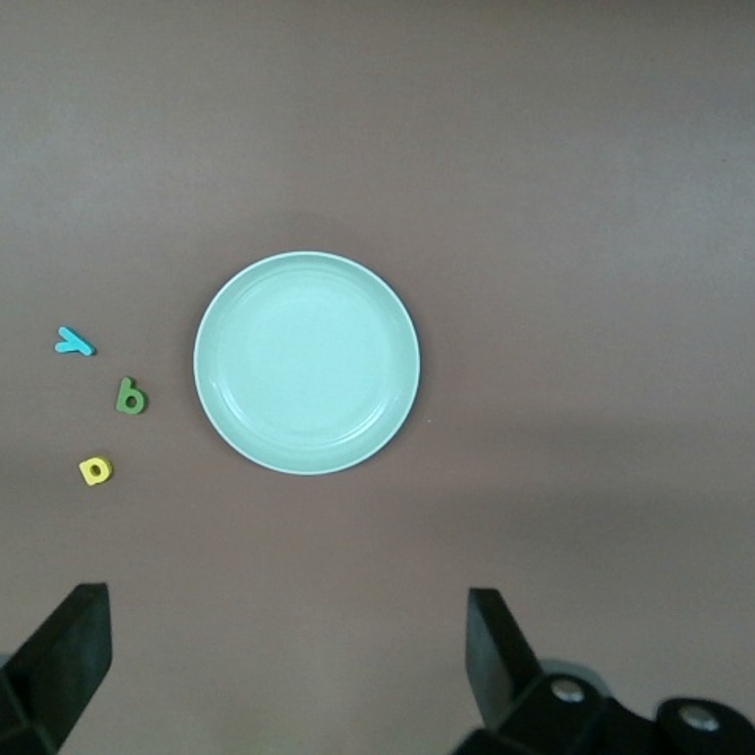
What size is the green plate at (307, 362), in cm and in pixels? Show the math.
Physical size ≈ 19.8 cm
Opposite edges: (194, 363), (419, 363)
Size in pixels = 419 − 194 = 225 px
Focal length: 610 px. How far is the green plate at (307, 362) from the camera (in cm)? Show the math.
Depth = focal length × physical size / size in pixels = 610 × 19.8 / 225 = 53.7 cm
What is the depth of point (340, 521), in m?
0.588
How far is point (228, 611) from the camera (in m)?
0.606
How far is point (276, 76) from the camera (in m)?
0.517
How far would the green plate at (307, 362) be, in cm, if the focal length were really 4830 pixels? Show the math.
Depth = focal length × physical size / size in pixels = 4830 × 19.8 / 225 = 425.0 cm
